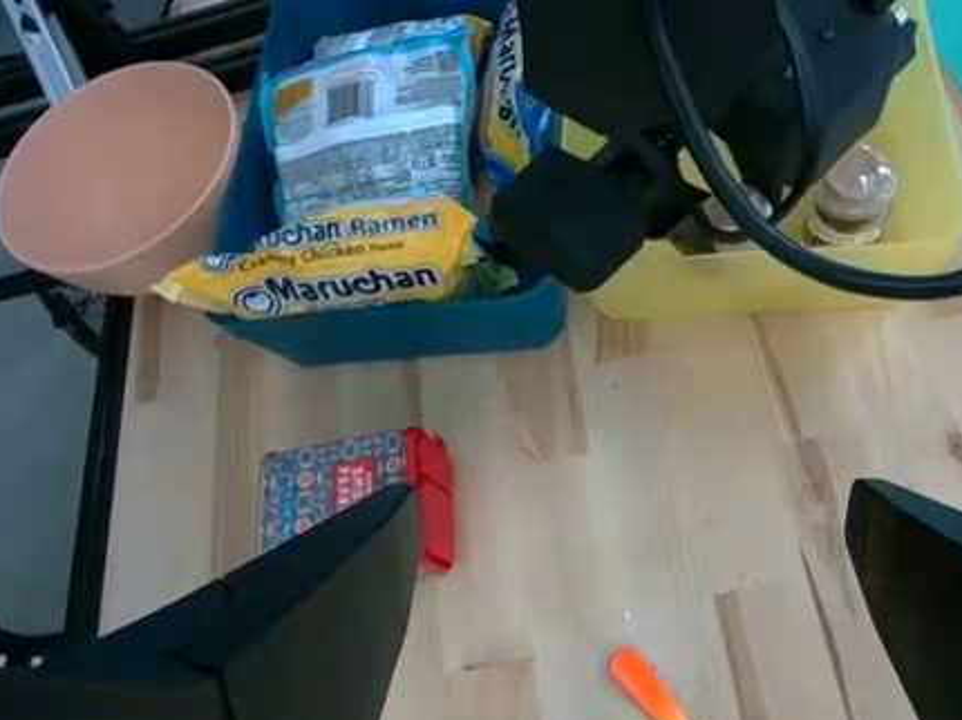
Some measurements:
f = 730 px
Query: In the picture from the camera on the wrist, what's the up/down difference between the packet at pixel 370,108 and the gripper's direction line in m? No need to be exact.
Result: Up: 0.06 meters.
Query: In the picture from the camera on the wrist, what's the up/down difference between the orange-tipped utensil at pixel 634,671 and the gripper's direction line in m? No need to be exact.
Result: Down: 0.17 meters.
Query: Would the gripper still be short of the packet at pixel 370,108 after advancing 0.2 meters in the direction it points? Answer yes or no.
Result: Yes.
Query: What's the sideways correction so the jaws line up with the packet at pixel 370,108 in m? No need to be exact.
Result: Left: 0.13 meters.
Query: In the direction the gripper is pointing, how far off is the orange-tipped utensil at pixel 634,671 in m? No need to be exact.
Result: 0.16 meters.
